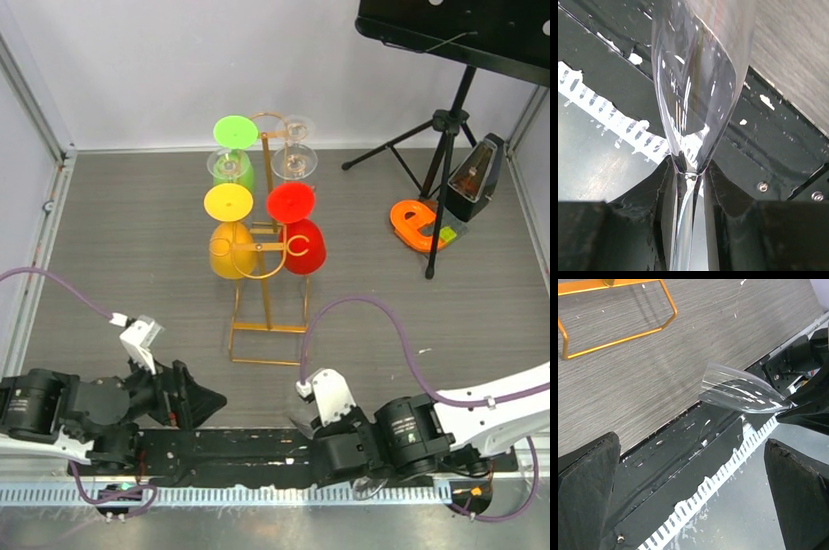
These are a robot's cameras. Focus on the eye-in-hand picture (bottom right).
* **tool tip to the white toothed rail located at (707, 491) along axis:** 69 millimetres
